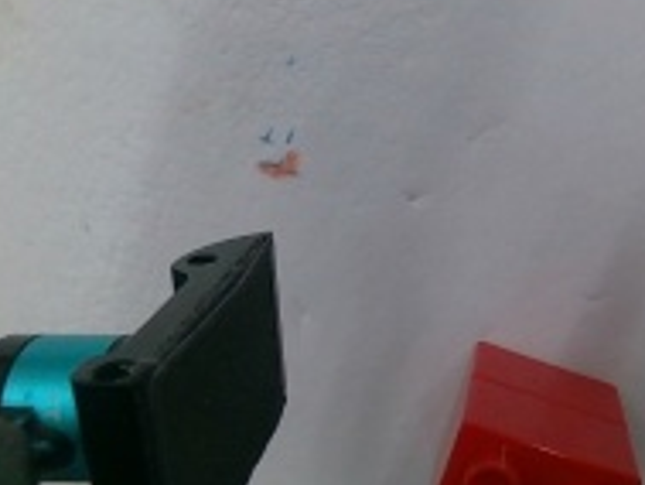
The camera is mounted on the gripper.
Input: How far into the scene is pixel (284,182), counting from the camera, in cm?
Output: 16.5 cm
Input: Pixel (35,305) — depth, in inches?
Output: 7.4 in
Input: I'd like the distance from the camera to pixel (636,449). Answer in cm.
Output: 15.3 cm
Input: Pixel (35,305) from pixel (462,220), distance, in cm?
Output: 10.3 cm
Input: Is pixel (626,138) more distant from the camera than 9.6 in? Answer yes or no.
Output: No
